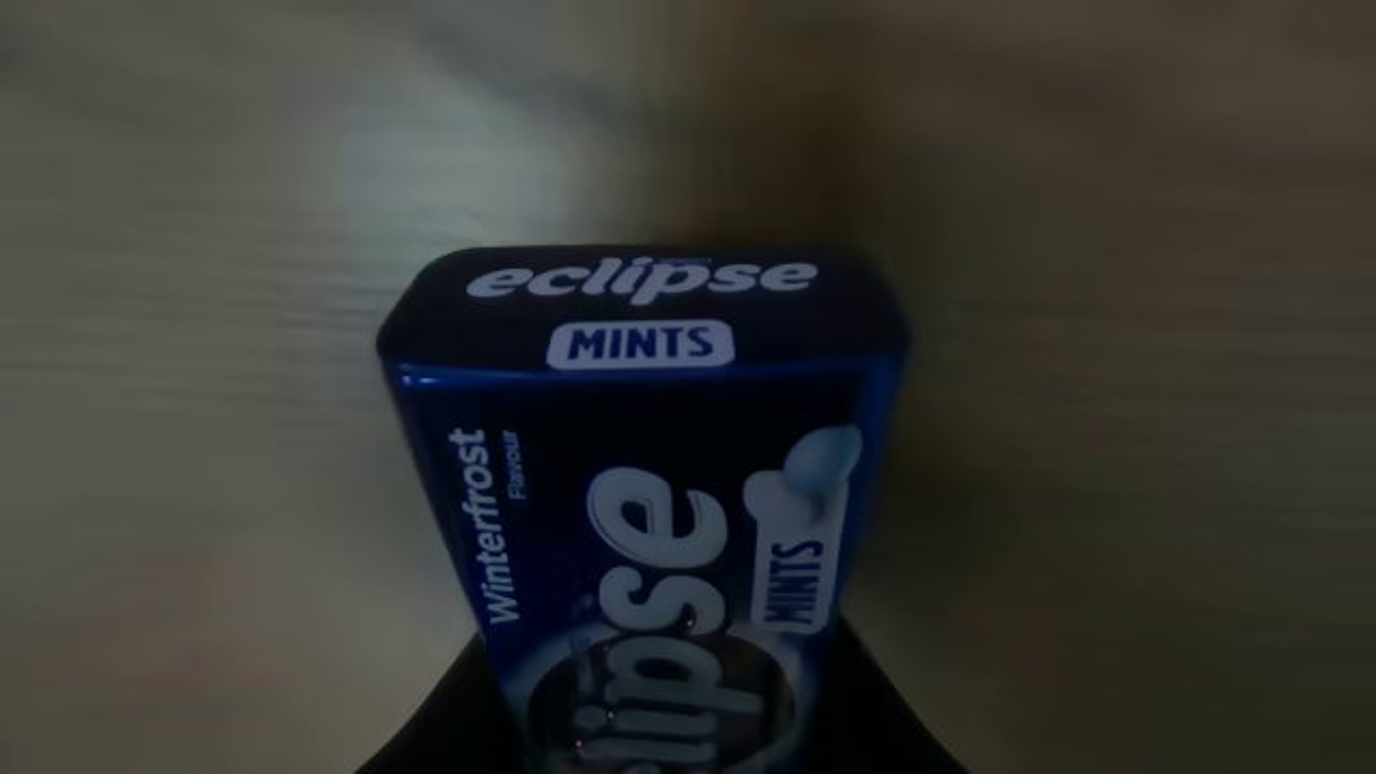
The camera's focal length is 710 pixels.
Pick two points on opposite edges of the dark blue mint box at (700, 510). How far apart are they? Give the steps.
Physical size ≈ 3.6 cm
Opposite edges: (432, 505), (864, 514)
Size in pixels = √((864 - 432)² + (514 - 505)²) = 432 px
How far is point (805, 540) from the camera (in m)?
0.06
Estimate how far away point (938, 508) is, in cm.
12.6
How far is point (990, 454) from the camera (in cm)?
12.4
